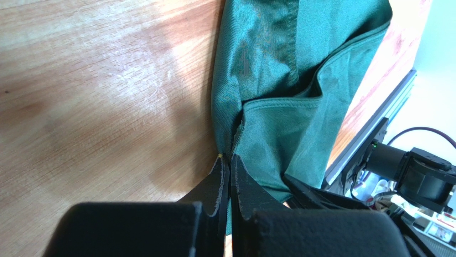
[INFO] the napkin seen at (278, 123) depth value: 20 centimetres
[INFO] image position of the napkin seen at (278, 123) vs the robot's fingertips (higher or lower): higher
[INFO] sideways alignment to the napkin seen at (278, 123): right: 4 centimetres
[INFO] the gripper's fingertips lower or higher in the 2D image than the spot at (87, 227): higher
